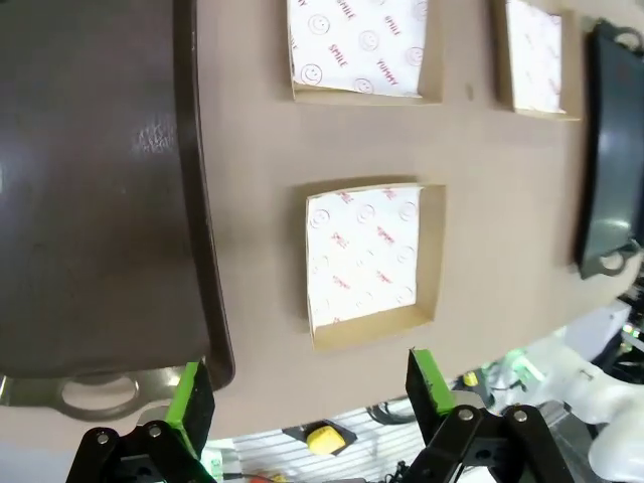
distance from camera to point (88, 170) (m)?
0.236 m.
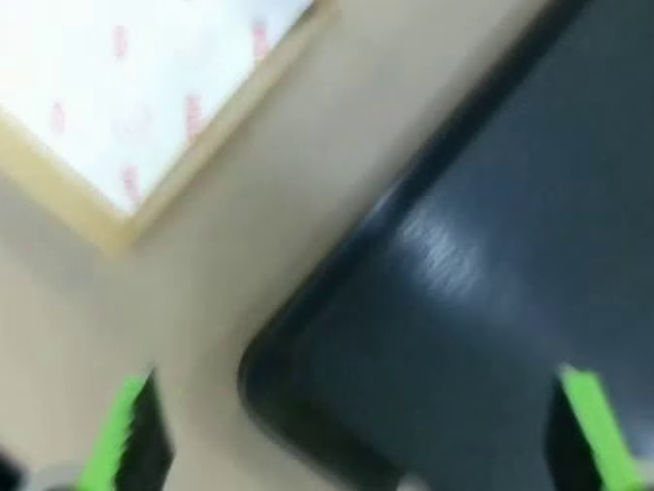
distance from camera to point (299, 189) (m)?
0.305 m.
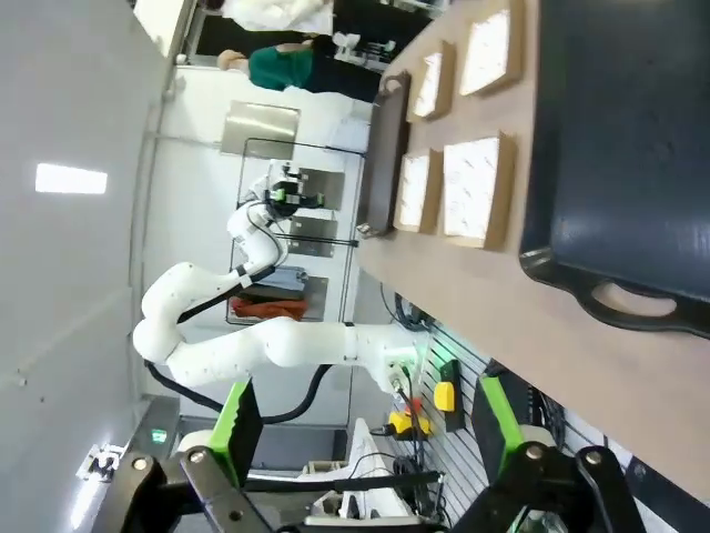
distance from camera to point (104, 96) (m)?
2.538 m.
